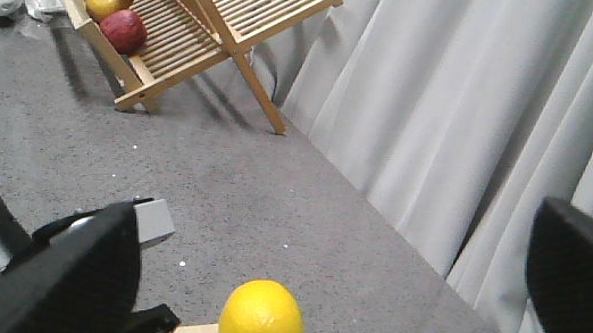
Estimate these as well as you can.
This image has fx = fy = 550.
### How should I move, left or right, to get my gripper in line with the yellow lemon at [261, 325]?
Relative to the gripper, the yellow lemon at [261, 325] is on the left.

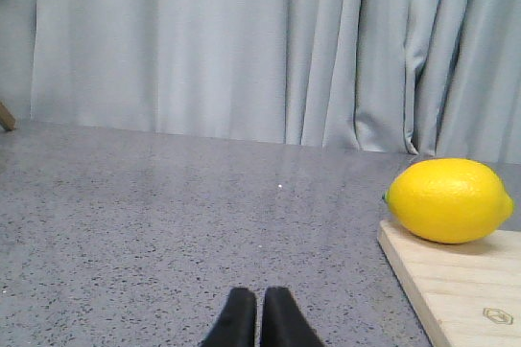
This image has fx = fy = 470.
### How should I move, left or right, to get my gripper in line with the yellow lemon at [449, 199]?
Relative to the gripper, the yellow lemon at [449, 199] is on the right.

